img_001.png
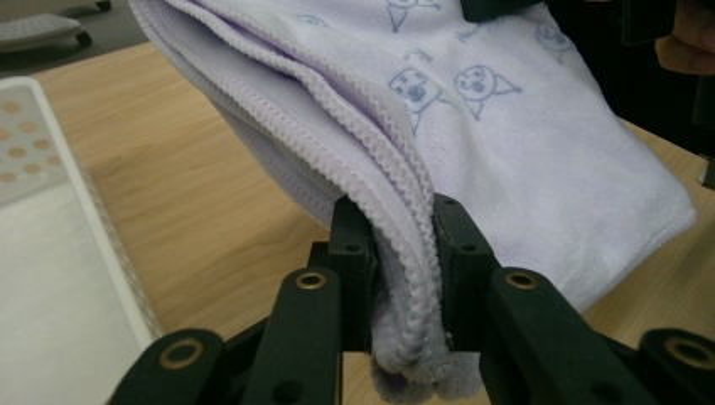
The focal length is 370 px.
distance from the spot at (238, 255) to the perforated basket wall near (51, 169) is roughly 16.4 centimeters
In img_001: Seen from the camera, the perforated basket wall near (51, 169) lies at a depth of 27.6 centimeters.
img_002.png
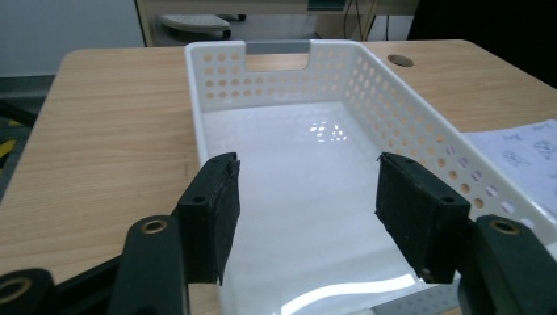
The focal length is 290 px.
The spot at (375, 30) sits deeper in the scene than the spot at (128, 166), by 149.8 centimeters.
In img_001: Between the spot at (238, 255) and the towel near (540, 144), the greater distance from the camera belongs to the spot at (238, 255).
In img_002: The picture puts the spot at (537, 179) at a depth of 29.0 centimeters.
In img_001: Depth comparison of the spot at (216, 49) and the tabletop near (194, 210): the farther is the tabletop near (194, 210).
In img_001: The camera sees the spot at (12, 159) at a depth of 25.8 centimeters.
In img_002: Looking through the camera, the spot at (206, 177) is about 8.3 centimeters away.
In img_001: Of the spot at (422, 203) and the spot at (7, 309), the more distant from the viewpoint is the spot at (7, 309).
